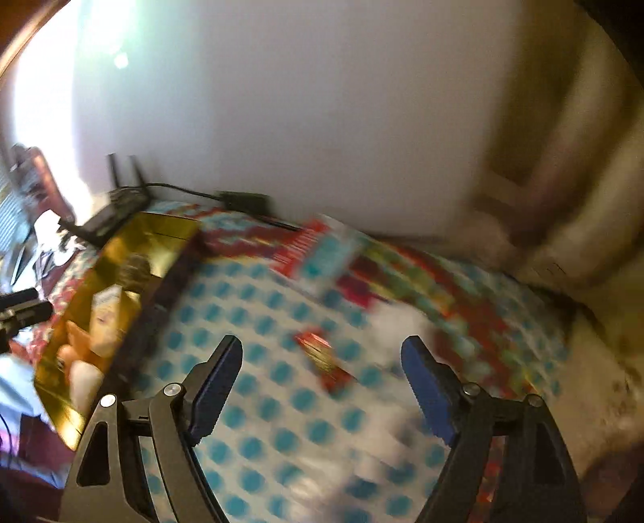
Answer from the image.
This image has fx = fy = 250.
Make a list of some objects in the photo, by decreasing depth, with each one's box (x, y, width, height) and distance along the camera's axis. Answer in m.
black power adapter: [216, 191, 58, 26], 0.367 m
red candy wrapper: [294, 331, 59, 62], 0.207 m

